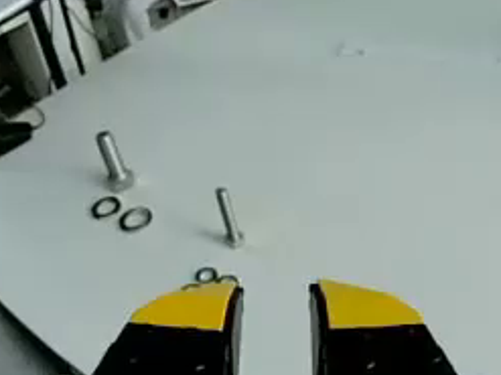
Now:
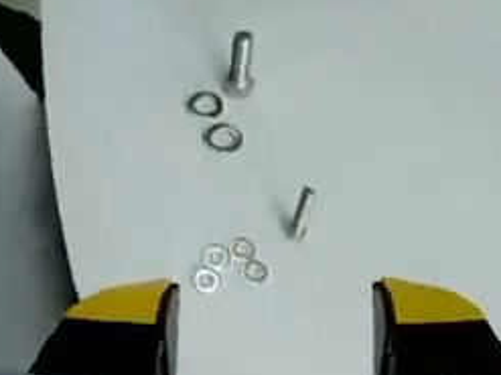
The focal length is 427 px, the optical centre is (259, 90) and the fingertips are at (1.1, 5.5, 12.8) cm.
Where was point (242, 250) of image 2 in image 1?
[206, 277]
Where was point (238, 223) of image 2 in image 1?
[189, 263]
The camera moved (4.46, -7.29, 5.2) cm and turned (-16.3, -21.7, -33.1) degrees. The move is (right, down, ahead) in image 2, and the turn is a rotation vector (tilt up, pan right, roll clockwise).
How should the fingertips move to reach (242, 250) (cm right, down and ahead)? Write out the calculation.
Match in image 1: (206, 277)
Lens distortion: noticeable, but triangulation still works here
With the camera's turn undone = (206, 277) rotated by (16.3, 21.7, 33.1) degrees = (306, 139)
Disparity in y = 139 - 250 = -111 px
Pixels from centre = 139 - 90 = 49 px
Depth = (focal length * move down - pixels from centre * move ahead) / disparity = (427 * (-7.29) - 49 * 5.2) / (-111) = (-3112.83 - 254.8) / (-111) = -3367.63 / (-111) = 30.3 cm
Right of the camera: about -1.3 cm
Down from the camera: about 12.0 cm
Offset = (right, down, depth) - fingertips = (-1.3, 12.0, 30.3) - (1.1, 5.5, 12.8) = (-2.4, 6.5, 17.5) cm
If I closed now, would that point be between the fingertips? no
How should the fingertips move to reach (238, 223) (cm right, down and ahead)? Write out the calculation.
Match in image 1: (189, 263)
Lens distortion: noticeable, but triangulation still works here
With the camera's turn undone = (189, 263) rotated by (16.3, 21.7, 33.1) degrees = (300, 120)
Disparity in y = 120 - 223 = -103 px
Pixels from centre = 120 - 90 = 30 px
Depth = (focal length * move down - pixels from centre * move ahead) / disparity = (427 * (-7.29) - 30 * 5.2) / (-103) = (-3112.83 - 156) / (-103) = -3268.83 / (-103) = 31.7 cm
Right of the camera: about -1.6 cm
Down from the camera: about 10.3 cm
Offset = (right, down, depth) - fingertips = (-1.6, 10.3, 31.7) - (1.1, 5.5, 12.8) = (-2.7, 4.8, 18.9) cm
If I closed now, would that point be between the fingertips? no
